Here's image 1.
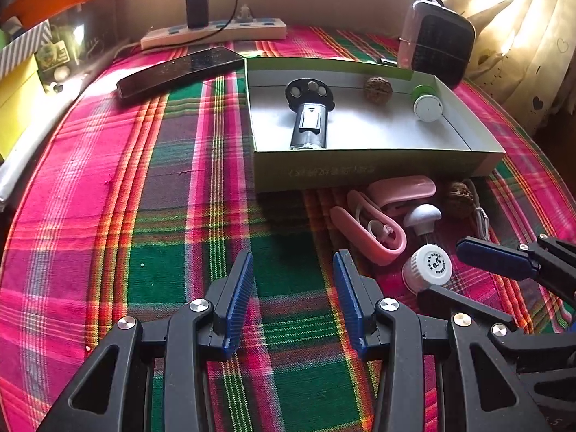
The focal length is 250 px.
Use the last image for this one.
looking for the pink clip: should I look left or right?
right
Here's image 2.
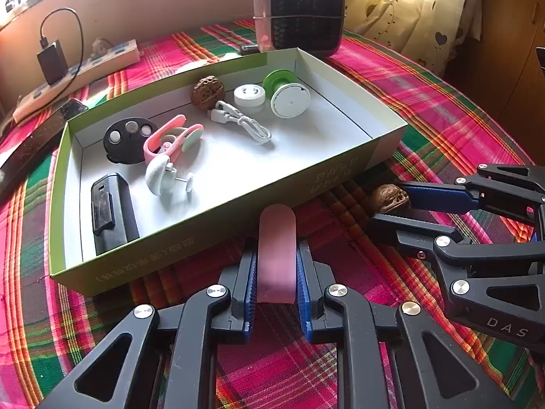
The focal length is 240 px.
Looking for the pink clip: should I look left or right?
left
